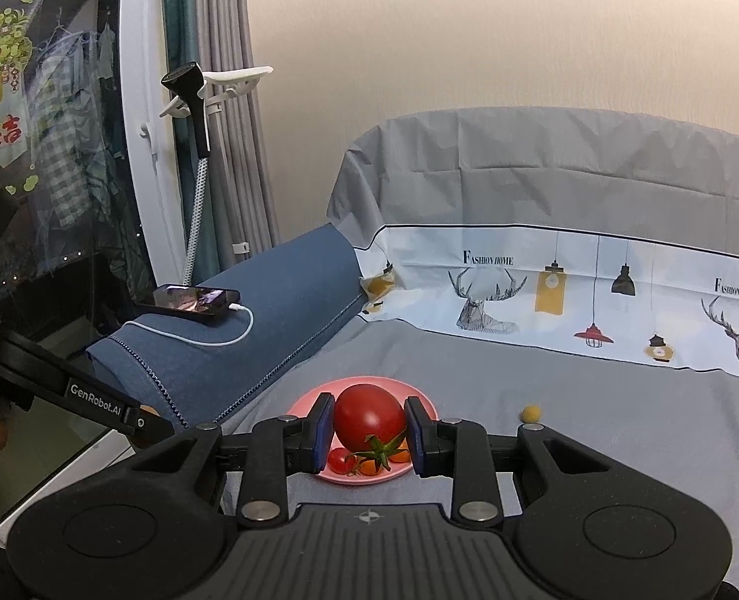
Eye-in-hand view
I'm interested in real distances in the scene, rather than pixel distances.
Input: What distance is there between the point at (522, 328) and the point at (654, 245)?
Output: Roughly 14.2 inches.
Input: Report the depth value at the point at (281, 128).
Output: The point at (281, 128) sits about 44.4 inches away.
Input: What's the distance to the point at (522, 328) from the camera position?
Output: Roughly 26.5 inches from the viewpoint.
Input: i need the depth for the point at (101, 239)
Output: I'd estimate 57.1 inches.
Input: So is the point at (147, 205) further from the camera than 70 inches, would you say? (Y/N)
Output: N
